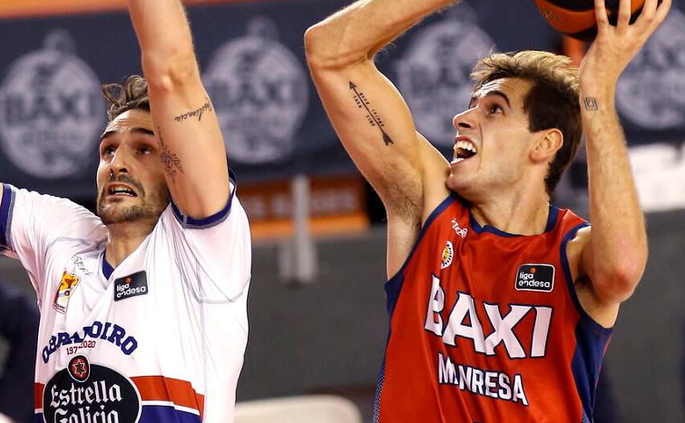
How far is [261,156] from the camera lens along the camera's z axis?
14665 millimetres

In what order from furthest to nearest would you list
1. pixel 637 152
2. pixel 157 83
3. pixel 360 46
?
1. pixel 637 152
2. pixel 360 46
3. pixel 157 83

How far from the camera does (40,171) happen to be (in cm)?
1432

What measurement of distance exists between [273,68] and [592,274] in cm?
716

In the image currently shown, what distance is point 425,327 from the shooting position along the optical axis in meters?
8.00

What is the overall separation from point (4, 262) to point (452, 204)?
291 inches

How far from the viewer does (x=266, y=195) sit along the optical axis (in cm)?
1591

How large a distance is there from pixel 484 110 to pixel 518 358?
864 mm

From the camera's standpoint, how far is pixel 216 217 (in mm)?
6883

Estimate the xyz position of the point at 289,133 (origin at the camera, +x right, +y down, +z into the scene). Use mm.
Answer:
(-269, -396, 14689)

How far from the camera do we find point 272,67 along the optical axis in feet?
47.7

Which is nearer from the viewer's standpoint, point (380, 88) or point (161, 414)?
point (161, 414)

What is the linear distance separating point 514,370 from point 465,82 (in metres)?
7.05

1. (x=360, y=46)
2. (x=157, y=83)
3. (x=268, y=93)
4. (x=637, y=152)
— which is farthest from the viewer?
(x=637, y=152)

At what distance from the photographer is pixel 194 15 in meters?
14.5

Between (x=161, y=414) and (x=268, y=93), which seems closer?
(x=161, y=414)

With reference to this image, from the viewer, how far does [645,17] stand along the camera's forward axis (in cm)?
757

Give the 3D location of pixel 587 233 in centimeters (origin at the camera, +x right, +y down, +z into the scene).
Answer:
(67, 6, 784)

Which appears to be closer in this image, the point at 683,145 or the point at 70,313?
the point at 70,313

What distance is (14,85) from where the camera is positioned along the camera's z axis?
1435 cm

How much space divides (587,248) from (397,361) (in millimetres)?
763

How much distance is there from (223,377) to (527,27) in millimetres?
7955

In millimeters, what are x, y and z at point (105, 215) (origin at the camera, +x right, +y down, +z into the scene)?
(-598, 10, 7263)
